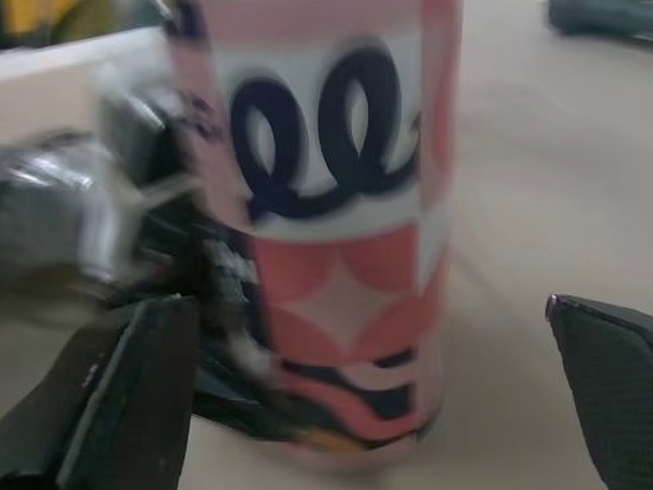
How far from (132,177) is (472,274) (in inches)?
6.05

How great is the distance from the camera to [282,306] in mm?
134

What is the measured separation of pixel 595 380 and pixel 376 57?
0.069 m

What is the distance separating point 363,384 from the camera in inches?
5.82

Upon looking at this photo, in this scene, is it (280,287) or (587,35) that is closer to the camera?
(280,287)

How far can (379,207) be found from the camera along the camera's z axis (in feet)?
0.391

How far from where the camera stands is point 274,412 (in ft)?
0.514

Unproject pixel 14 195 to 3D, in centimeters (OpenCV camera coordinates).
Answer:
(-14.5, -2.3, 24.3)

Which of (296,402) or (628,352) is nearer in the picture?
(628,352)

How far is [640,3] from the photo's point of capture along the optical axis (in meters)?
0.480

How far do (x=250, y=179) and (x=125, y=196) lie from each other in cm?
7.7

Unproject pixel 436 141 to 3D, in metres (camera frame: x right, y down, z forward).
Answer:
(0.024, -0.023, 0.120)

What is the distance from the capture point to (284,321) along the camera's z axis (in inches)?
5.40

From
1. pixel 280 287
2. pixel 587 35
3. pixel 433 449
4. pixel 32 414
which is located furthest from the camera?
pixel 587 35

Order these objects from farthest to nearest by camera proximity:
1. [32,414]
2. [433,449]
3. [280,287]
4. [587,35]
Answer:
[587,35], [433,449], [280,287], [32,414]

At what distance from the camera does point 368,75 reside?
0.104 meters

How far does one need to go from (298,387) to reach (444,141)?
0.255 ft

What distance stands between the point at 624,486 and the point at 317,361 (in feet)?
0.264

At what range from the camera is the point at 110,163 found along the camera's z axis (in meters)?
0.170

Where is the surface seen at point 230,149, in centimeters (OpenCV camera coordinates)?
(-2.1, -2.0, 11.4)

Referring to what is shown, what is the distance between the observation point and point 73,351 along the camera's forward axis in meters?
0.070

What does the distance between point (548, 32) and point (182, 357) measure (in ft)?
1.801
